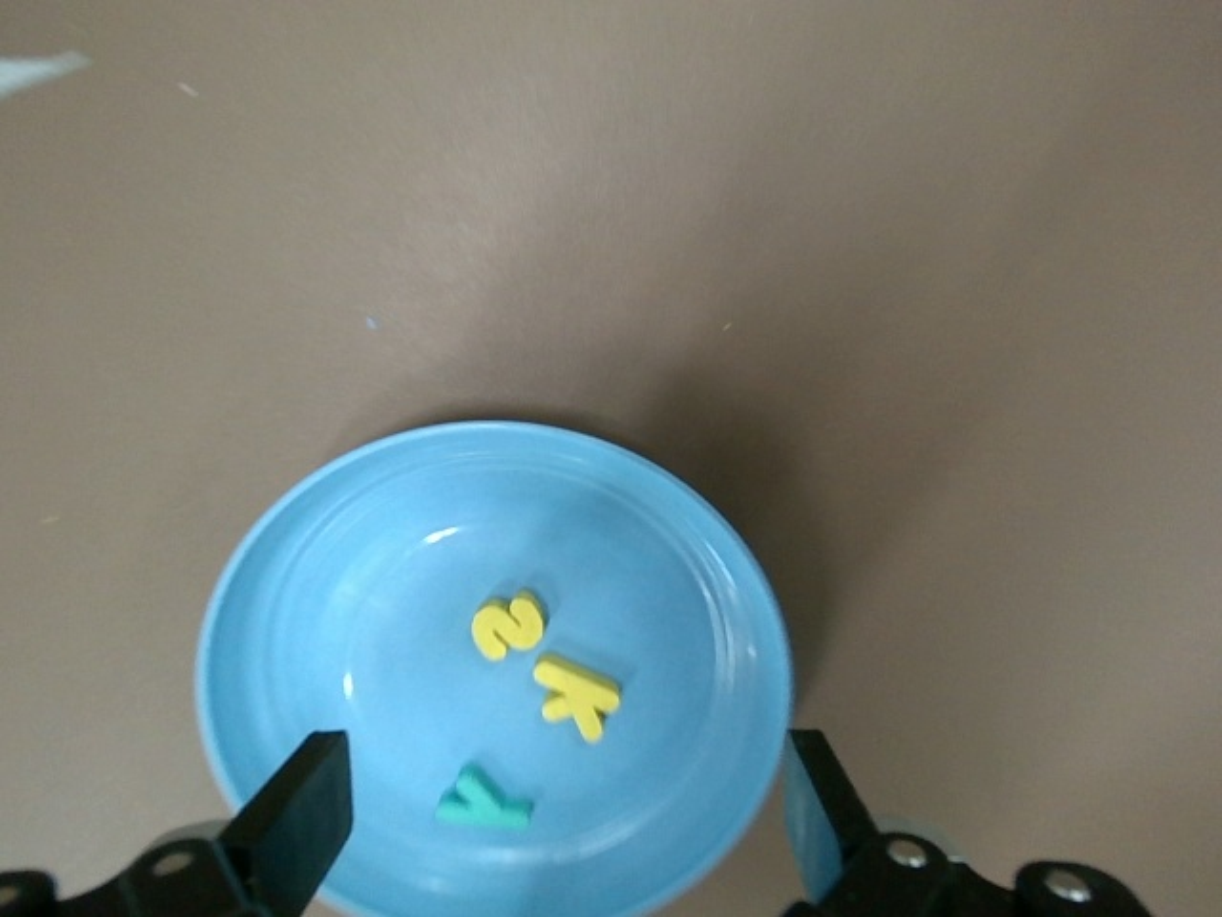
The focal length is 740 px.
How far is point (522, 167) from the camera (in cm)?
23.1
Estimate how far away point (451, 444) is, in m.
0.230
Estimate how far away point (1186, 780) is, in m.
0.294
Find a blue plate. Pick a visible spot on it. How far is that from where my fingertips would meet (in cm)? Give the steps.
Where the fingertips would meet: pixel (570, 746), depth ~ 16.4 cm
Blue plate: pixel (350, 597), depth ~ 25.3 cm
Ahead = object depth - fingertip depth = 25.3 - 16.4 = 8.9 cm
Right of the fingertips ~ -8.1 cm
Down from the fingertips ~ -1.8 cm
Distance = sqrt(ahead**2 + right**2 + down**2) = sqrt(8.9**2 + (-8.1)**2 + (-1.8)**2) = 12.2 cm
